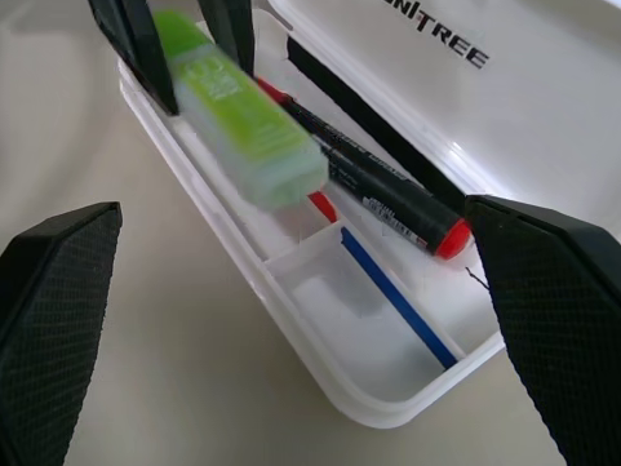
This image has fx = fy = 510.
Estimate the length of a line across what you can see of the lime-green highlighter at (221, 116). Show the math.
Actual size ≈ 2.5 cm
Endpoints: (200, 137), (254, 84)
Apparent size = √((254 - 200)² + (137 - 84)²) = 76 px
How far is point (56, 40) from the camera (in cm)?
26.9
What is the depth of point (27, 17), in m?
0.282
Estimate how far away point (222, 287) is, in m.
0.183
